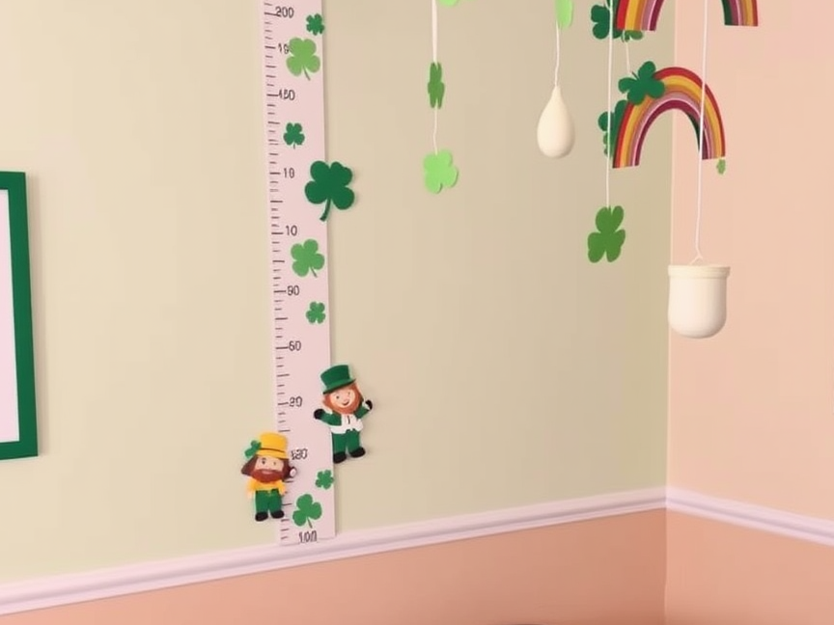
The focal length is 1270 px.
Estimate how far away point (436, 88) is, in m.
1.59
